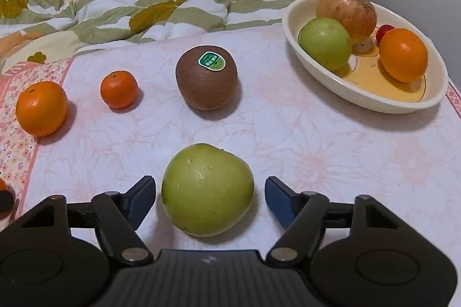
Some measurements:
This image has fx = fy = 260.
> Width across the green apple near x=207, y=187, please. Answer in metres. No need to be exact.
roughly 0.05 m
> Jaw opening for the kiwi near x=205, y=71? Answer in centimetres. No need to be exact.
Close to 5 cm.
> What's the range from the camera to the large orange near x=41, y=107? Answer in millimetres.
The large orange near x=41, y=107 sits about 196 mm away.
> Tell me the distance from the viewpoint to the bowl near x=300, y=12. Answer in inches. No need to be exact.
Somewhere near 10 in.
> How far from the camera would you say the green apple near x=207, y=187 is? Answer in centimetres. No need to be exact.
Estimated at 12 cm.
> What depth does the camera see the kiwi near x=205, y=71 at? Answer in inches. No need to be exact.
It's 8 in away.
